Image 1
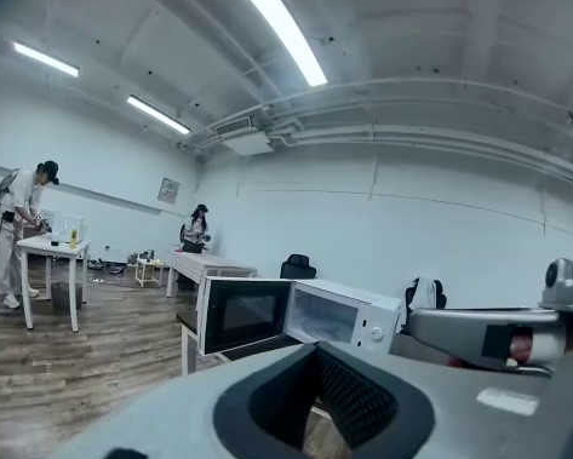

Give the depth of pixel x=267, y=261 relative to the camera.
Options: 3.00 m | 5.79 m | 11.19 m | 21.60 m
3.00 m
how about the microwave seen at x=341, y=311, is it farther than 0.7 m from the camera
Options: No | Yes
Yes
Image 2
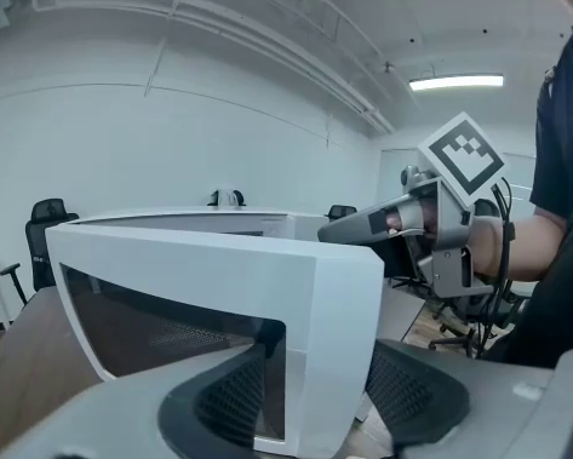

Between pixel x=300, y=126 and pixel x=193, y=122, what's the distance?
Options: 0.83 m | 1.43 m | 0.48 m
1.43 m
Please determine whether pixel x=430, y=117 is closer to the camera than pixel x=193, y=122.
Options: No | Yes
No
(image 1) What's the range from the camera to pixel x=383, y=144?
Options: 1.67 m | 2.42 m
2.42 m
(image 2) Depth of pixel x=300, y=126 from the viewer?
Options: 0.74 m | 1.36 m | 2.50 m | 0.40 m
2.50 m
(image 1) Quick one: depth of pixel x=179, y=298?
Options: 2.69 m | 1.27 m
2.69 m
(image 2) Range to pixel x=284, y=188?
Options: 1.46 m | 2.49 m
2.49 m
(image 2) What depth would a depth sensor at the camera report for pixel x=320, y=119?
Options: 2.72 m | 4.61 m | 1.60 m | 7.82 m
2.72 m
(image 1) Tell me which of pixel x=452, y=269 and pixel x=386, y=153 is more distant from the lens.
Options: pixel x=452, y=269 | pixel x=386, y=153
pixel x=386, y=153
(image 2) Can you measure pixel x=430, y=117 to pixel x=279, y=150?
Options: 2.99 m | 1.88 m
2.99 m
